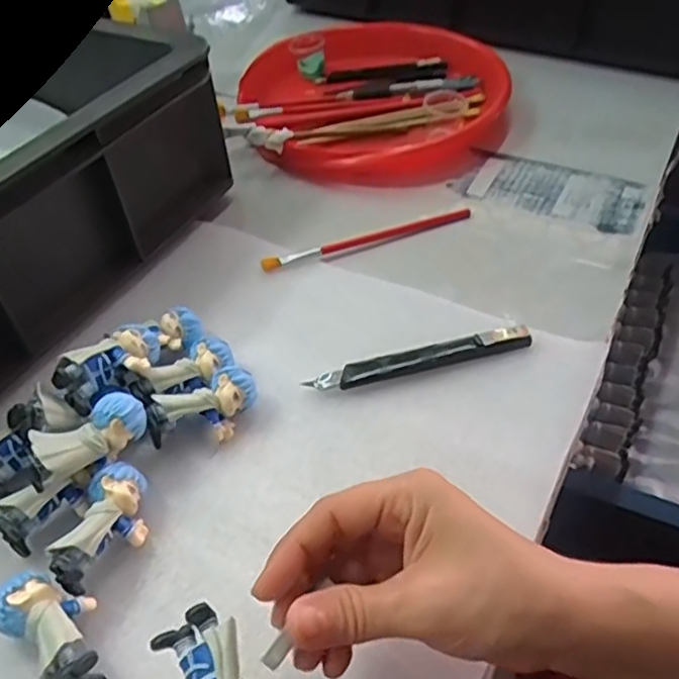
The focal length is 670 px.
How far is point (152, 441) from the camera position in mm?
381

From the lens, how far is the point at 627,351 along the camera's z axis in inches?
26.34

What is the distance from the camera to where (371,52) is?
0.763 meters

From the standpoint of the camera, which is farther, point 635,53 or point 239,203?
point 635,53

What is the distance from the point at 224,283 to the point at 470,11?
29.46 inches

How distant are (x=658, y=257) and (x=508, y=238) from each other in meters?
0.362

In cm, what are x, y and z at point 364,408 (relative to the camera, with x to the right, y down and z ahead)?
(1.4, 4.0, 38.7)

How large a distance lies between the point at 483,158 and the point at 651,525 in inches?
12.94

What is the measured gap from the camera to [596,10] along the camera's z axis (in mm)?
731

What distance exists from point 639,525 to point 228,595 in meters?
0.342

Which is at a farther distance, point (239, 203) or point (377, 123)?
point (377, 123)

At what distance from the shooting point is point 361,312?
0.450 m

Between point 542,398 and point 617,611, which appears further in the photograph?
point 542,398

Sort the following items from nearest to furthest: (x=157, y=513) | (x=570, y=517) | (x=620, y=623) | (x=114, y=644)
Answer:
1. (x=620, y=623)
2. (x=114, y=644)
3. (x=157, y=513)
4. (x=570, y=517)

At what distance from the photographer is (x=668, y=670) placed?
252 millimetres

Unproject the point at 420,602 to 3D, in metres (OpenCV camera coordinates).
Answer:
(0.028, 0.092, 0.236)

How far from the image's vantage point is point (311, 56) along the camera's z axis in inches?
27.33

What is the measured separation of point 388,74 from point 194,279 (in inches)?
13.41

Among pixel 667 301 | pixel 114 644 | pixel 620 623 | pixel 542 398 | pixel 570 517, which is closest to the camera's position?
pixel 620 623

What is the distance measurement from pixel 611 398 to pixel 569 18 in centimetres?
45.7

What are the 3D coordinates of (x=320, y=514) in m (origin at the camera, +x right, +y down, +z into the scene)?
(-0.007, 0.067, 0.258)

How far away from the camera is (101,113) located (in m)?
0.401

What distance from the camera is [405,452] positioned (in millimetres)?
369
